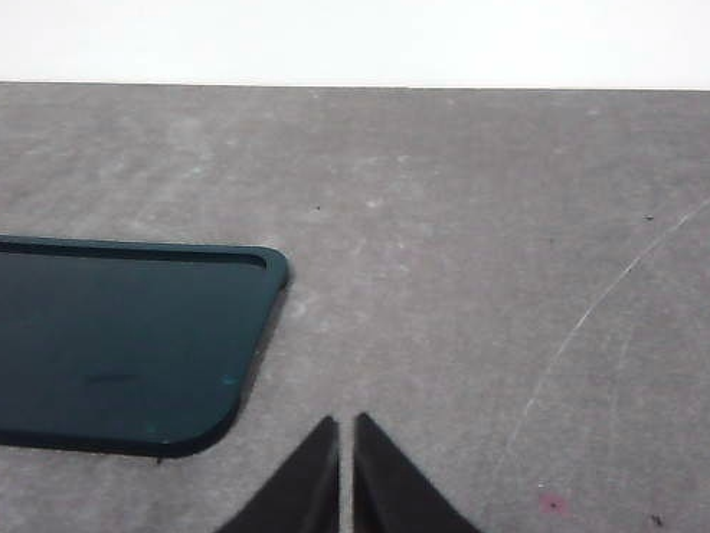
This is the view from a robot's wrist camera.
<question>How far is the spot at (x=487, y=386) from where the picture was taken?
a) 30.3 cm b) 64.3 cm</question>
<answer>a) 30.3 cm</answer>
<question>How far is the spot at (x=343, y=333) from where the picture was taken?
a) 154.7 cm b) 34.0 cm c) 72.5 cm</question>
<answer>b) 34.0 cm</answer>
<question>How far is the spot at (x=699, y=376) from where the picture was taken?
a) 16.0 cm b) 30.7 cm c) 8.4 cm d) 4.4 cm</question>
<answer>b) 30.7 cm</answer>
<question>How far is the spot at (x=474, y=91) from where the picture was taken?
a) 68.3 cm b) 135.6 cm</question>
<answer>a) 68.3 cm</answer>
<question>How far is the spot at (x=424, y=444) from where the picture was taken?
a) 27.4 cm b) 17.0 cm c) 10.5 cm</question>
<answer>a) 27.4 cm</answer>
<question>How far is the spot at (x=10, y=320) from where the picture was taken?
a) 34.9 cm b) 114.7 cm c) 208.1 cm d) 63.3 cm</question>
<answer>a) 34.9 cm</answer>
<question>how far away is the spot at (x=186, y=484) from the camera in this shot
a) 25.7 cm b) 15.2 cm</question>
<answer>a) 25.7 cm</answer>
